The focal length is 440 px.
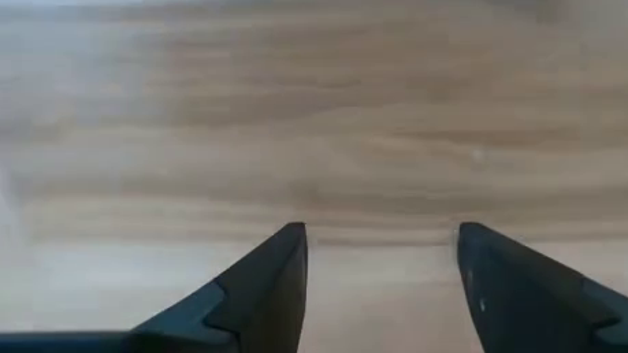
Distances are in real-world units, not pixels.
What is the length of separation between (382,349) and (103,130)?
0.100 meters

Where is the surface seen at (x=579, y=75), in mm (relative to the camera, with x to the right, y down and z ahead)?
(58, -22, 92)

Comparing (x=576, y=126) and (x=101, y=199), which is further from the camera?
(x=101, y=199)

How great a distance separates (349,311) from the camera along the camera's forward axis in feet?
0.429

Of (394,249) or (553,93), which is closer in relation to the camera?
(553,93)

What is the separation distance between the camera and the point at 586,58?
9.0 cm

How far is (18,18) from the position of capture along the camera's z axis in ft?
0.333

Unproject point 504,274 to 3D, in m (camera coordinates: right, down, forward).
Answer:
(0.035, 0.018, 0.080)

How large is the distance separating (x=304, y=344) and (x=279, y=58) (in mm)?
88

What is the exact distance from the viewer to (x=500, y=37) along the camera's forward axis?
0.091m

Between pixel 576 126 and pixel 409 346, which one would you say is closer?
pixel 576 126

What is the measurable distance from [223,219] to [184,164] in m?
0.018

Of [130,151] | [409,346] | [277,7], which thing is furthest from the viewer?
[409,346]

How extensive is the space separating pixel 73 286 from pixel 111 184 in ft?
0.135

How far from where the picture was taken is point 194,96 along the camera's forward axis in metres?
0.105

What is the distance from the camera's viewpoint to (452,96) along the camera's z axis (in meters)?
0.098

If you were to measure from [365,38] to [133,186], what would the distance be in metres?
0.071

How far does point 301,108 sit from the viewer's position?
0.339ft

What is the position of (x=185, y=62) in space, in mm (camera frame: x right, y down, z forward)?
(-29, -26, 102)

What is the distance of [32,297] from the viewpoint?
14.2 cm

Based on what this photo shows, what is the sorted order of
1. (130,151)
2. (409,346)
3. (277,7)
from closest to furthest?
(277,7), (130,151), (409,346)

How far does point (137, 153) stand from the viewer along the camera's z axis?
4.49 inches

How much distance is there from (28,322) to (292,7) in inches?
5.14
